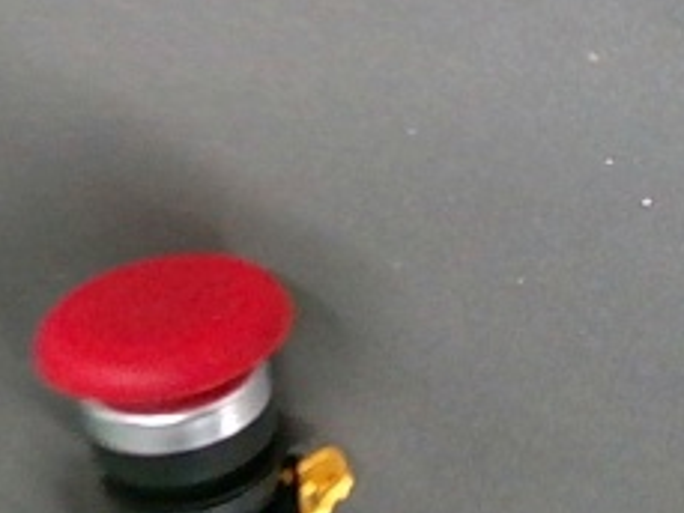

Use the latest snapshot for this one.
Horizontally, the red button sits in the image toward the left.
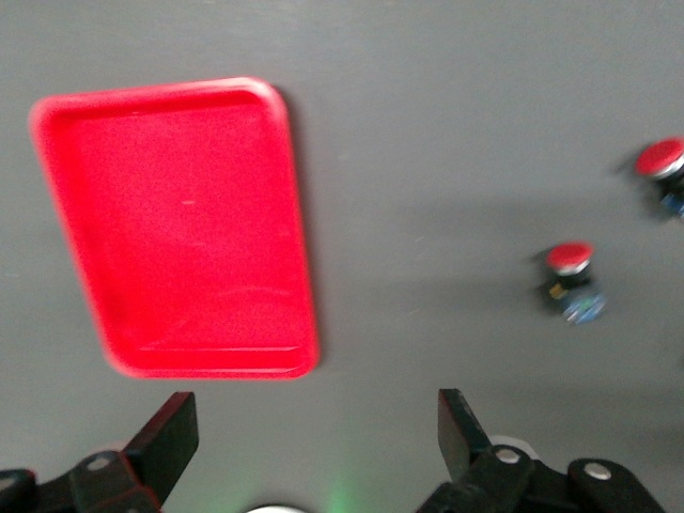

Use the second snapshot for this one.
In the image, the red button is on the right.
